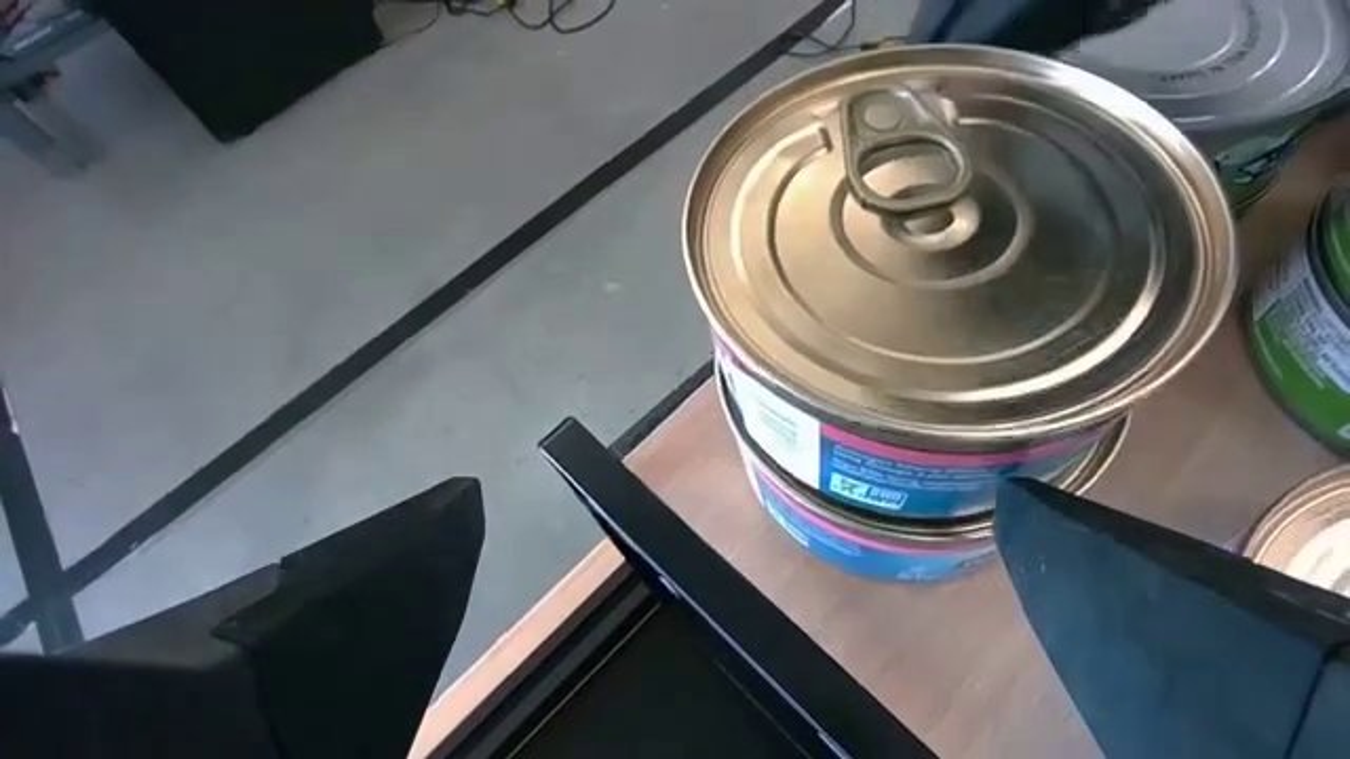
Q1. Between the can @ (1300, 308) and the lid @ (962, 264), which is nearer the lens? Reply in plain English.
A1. The lid is the nearer one.

